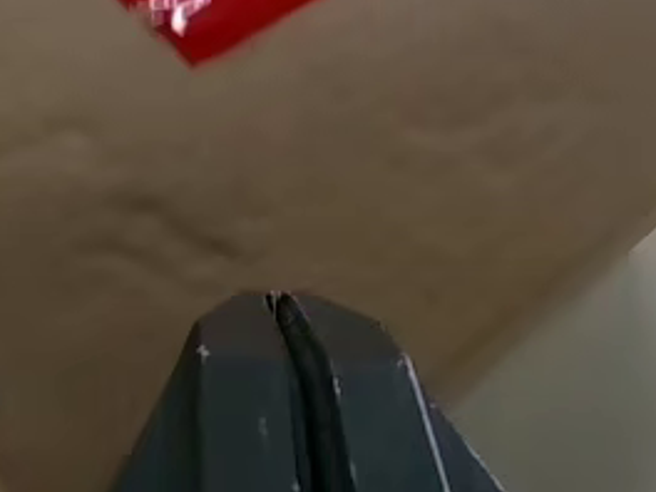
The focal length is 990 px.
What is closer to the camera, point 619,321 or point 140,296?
point 140,296

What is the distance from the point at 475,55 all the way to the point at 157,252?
55 millimetres

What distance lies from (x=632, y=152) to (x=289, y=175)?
0.155ft

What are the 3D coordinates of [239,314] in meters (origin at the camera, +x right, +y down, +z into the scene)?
(-0.009, 0.006, 0.092)

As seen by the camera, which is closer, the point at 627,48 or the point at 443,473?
the point at 443,473

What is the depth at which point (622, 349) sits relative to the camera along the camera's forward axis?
0.183 m

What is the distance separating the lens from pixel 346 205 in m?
0.117

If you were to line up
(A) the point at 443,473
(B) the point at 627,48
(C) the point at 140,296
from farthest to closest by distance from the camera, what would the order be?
(B) the point at 627,48 > (C) the point at 140,296 > (A) the point at 443,473

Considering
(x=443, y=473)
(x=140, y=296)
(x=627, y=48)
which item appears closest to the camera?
(x=443, y=473)

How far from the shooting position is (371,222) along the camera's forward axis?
4.60 inches

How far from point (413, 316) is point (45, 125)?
48 mm

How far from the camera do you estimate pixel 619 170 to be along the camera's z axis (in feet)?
0.432

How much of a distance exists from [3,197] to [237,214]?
0.027m

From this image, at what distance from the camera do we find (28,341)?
0.323 ft

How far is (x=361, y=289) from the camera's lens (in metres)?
0.112

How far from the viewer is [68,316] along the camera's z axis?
0.101 metres

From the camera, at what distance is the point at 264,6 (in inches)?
5.20

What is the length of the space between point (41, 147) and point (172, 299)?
0.025m

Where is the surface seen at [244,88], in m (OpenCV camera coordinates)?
(-0.011, -0.020, 0.123)

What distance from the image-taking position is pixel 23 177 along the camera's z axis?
108 mm

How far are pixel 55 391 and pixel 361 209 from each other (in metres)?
0.042

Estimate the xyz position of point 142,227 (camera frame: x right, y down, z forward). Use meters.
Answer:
(-0.021, -0.002, 0.109)

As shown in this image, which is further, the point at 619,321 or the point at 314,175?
the point at 619,321
